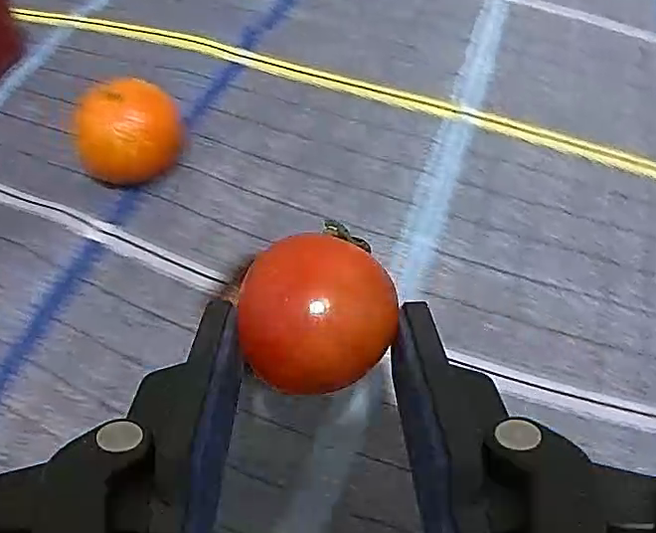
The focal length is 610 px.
| the loose orange at (127, 130) camera range (metres) | 0.203 |
| distance the loose orange at (127, 130) to point (217, 450) (metres) | 0.147 |
| farther target (the red tomato at (319, 314), point (572, 395)) | point (572, 395) |
| estimated depth of the checked tablecloth at (617, 105) (metres) | 0.251 |
| farther one between point (217, 450) and point (547, 195) | point (547, 195) |
